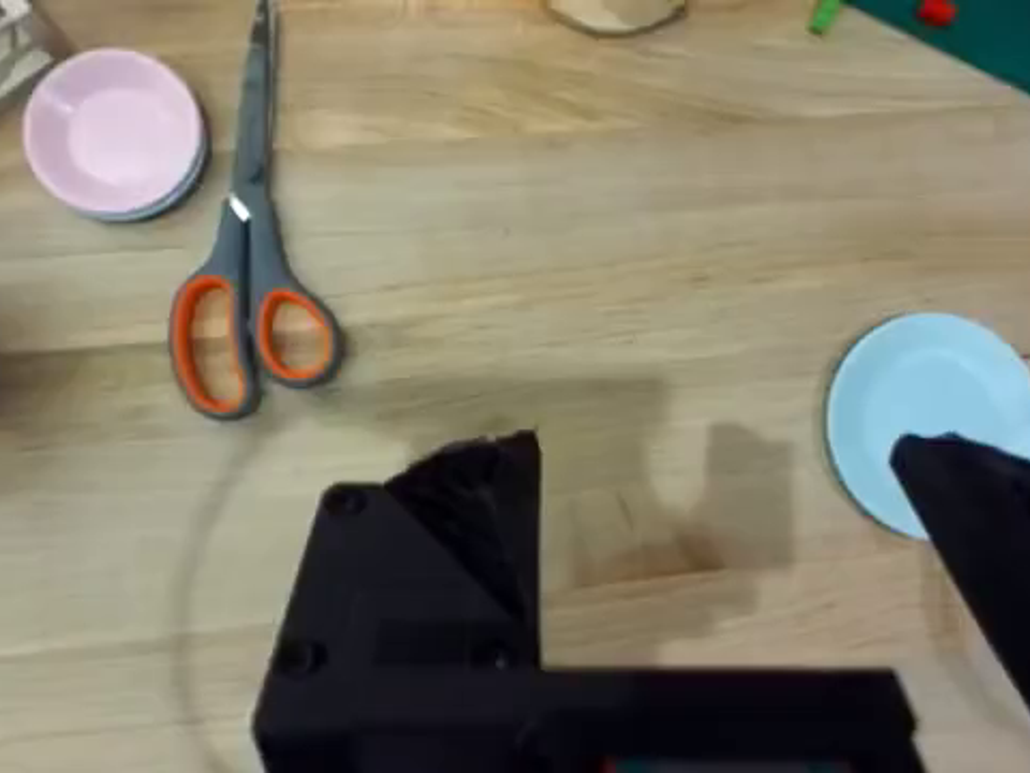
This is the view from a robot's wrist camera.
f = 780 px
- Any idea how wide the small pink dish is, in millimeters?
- I'd put it at 86 millimeters.
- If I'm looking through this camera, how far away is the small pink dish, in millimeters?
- Roughly 375 millimeters from the viewpoint.
